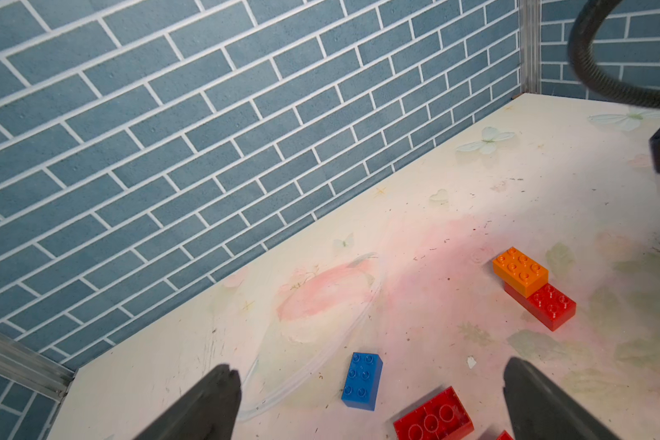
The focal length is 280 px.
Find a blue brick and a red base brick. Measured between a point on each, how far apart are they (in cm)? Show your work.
Blue brick: pixel (361, 379), depth ≈ 30.0 cm
Red base brick: pixel (549, 307), depth ≈ 28.6 cm
Difference across the image ≈ 20.5 cm
Depth difference = 30.0 - 28.6 = 1.4 cm
Distance = √(difference across the image² + depth difference²) = √(20.5² + 1.4²) = 20.5 cm
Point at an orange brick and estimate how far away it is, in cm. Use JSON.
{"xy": [519, 270], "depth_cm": 30.5}
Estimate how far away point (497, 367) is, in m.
0.283
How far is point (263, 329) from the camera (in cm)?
42.6
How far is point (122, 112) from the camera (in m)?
0.427
